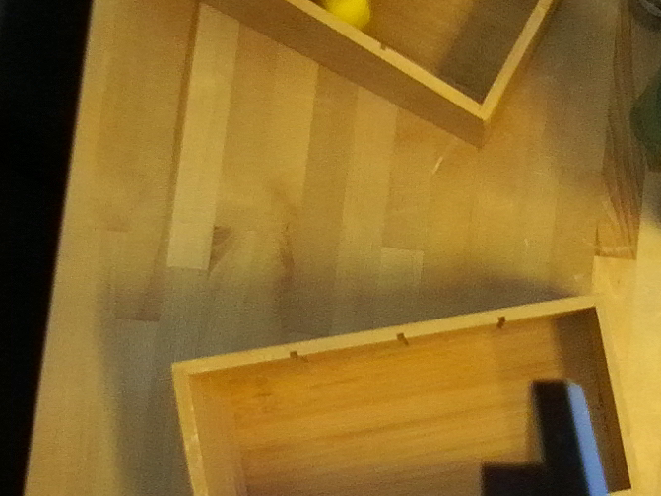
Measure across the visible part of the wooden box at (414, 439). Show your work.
True size ≈ 26.4 cm
Edges: (190, 477), (616, 406)
Apparent size = √((616 - 190)² + (477 - 406)²) = 432 px
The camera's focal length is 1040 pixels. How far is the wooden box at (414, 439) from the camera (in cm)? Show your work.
Depth = focal length × true size / apparent size = 1040 × 26.4 / 432 = 63.6 cm
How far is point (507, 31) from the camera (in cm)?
68.8
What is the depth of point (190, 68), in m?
0.70
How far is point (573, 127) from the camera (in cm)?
69.2
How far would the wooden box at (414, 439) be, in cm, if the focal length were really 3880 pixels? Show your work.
Depth = focal length × true size / apparent size = 3880 × 26.4 / 432 = 237.1 cm
